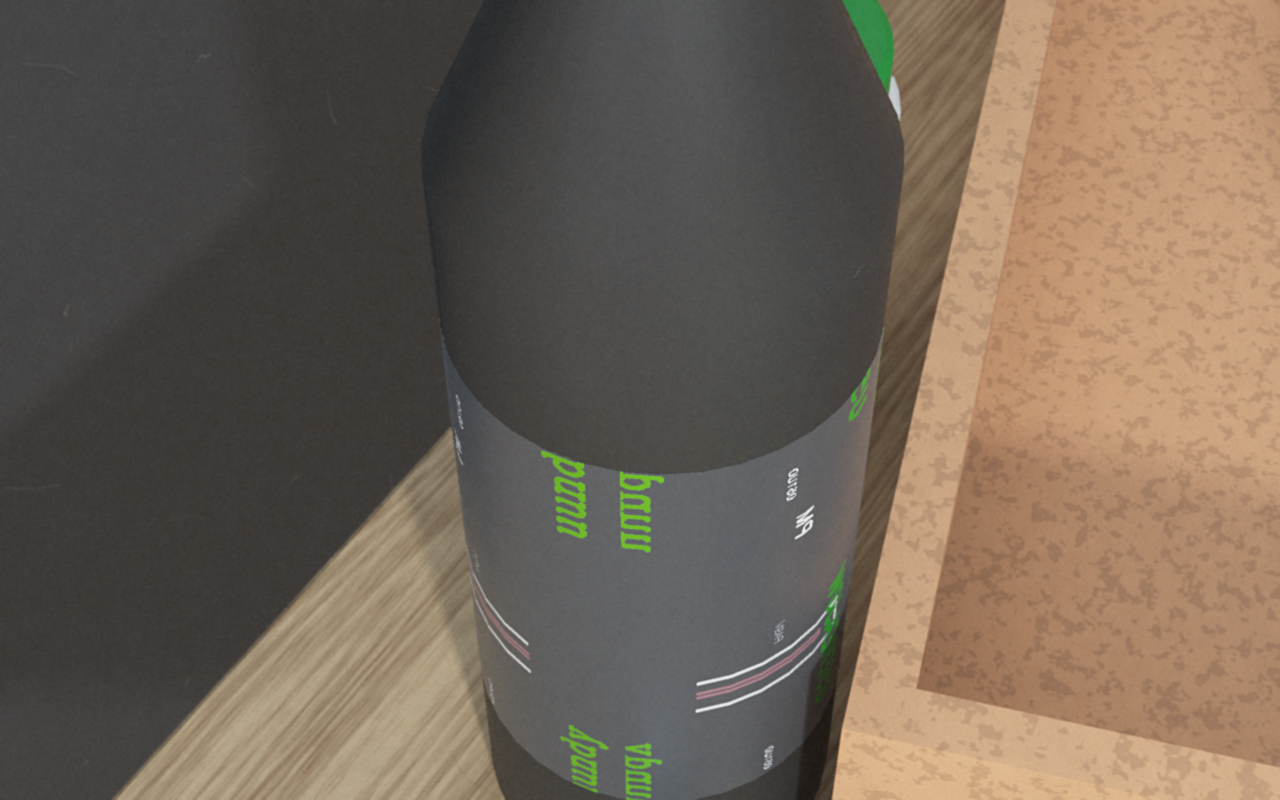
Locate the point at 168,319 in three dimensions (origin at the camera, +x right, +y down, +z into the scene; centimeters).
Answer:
(-16.7, -2.9, 75.1)

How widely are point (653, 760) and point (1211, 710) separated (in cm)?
14.2

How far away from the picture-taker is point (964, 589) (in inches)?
19.56

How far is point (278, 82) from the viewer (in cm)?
74.5

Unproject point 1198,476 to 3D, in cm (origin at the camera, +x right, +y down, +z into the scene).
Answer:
(13.6, 1.9, 51.7)

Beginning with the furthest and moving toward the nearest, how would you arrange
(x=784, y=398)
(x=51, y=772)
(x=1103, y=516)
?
(x=51, y=772)
(x=1103, y=516)
(x=784, y=398)

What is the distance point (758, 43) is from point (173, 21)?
42.6 centimetres

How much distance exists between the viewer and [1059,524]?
1.668 ft

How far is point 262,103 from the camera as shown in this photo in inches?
29.20

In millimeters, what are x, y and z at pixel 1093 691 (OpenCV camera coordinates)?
(103, 66, 480)

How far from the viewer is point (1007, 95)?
49.7 cm

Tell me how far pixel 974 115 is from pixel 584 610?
0.279m

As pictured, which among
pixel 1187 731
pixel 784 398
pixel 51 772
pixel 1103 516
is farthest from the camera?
pixel 51 772

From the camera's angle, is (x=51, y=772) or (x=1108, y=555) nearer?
(x=1108, y=555)

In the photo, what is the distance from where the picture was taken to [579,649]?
15.15 inches

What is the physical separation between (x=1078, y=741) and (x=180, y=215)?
434mm

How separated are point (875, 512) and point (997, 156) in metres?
0.092

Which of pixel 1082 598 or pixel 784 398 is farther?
pixel 1082 598

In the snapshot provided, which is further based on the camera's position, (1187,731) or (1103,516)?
(1103,516)

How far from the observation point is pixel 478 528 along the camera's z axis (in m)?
0.383

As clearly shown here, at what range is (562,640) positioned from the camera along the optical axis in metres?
0.385

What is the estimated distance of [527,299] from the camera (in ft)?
1.030

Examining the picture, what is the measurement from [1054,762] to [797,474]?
82 mm
